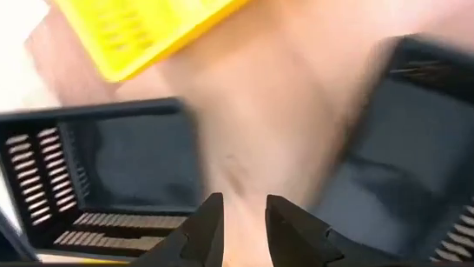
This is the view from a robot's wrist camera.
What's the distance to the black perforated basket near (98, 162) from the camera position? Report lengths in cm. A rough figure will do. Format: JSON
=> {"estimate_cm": 25}
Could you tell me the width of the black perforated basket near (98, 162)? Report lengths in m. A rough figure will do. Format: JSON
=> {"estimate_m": 0.14}
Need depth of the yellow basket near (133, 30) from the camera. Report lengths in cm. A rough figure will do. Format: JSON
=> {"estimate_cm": 19}
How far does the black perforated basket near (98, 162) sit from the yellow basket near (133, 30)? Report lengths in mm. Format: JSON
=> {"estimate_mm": 118}
